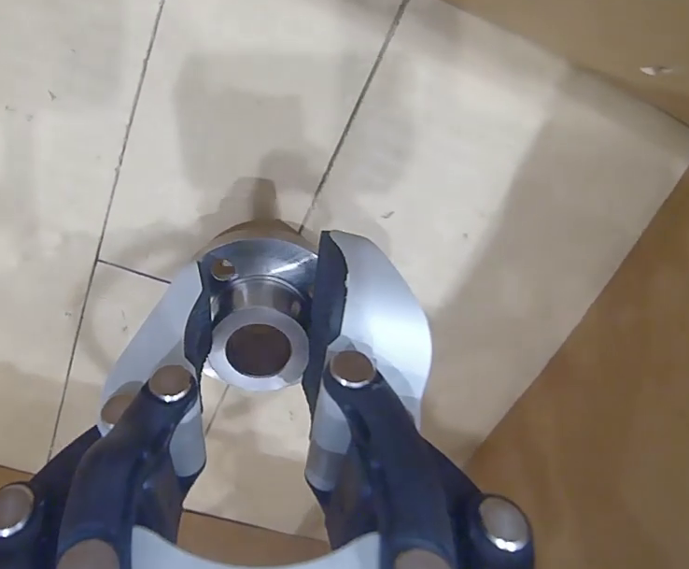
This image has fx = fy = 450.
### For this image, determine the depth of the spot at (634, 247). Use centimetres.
About 16.9 centimetres.

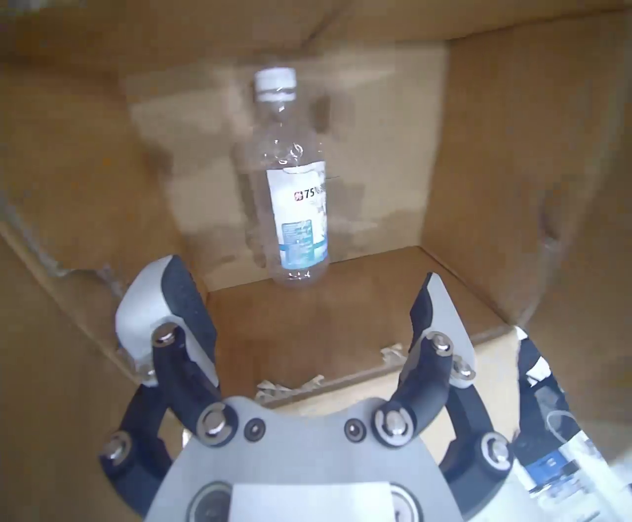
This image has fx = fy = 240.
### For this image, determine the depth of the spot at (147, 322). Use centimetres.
About 8.5 centimetres.

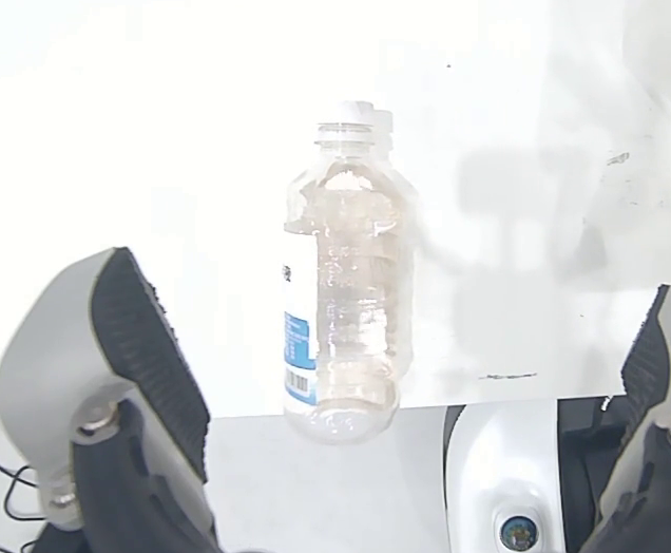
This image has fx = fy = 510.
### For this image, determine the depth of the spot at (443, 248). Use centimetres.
About 29.8 centimetres.

